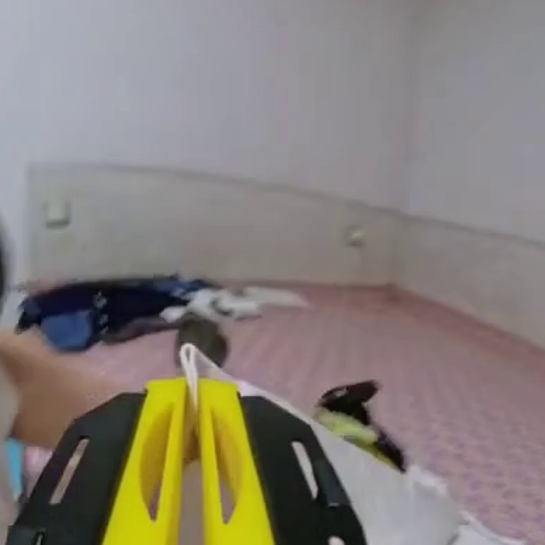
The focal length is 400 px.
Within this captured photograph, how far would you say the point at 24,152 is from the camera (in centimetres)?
140.6

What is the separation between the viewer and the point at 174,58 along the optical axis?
64.85 inches

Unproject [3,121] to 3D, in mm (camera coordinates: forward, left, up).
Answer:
(1343, 1011, 671)

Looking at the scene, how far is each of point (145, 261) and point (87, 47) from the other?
96.8 centimetres

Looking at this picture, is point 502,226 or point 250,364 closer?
point 250,364

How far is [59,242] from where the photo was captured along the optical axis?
1.53 metres

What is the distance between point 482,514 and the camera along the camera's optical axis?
59.8 centimetres

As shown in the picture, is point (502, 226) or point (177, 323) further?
point (502, 226)

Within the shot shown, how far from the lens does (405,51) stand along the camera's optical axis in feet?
7.36

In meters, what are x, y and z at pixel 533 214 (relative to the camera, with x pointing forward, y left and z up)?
(1.776, -1.253, 0.346)

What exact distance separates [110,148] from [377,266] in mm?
1623

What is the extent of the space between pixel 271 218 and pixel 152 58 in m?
0.92

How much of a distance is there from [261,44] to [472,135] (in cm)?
115.7

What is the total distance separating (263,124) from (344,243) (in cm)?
79.1

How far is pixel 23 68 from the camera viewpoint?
134.3cm

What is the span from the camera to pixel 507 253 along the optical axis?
1.90m

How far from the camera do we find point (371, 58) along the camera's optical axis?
2142mm

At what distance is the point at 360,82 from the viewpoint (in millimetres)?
2137

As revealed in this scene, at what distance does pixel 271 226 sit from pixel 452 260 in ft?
3.38

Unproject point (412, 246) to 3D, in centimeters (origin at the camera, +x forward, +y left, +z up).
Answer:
(244.2, -85.1, 18.4)

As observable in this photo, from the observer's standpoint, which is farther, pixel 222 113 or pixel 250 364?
pixel 222 113
